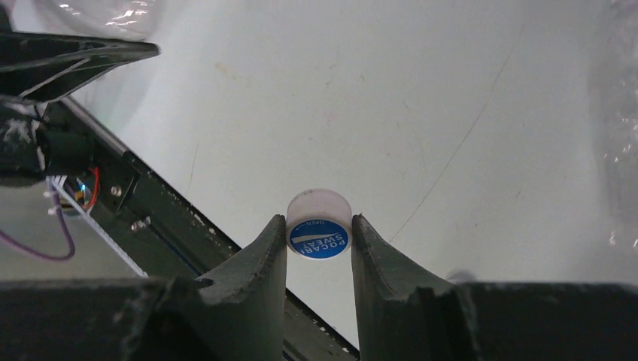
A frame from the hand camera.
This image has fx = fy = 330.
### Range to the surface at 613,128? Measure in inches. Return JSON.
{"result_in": 10.7}

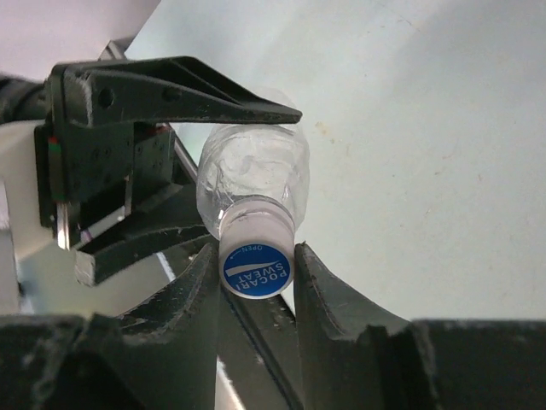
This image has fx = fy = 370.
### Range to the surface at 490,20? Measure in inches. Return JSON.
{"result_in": 14.3}

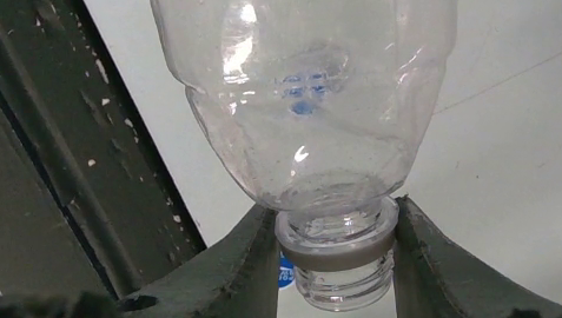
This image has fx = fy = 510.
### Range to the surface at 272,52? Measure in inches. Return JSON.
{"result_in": 4.1}

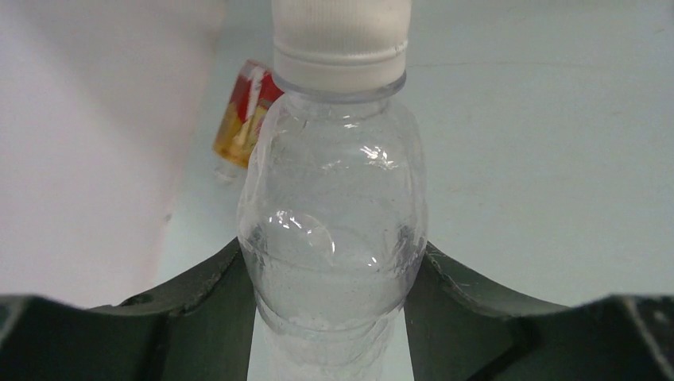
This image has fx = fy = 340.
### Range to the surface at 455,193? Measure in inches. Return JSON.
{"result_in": 13.1}

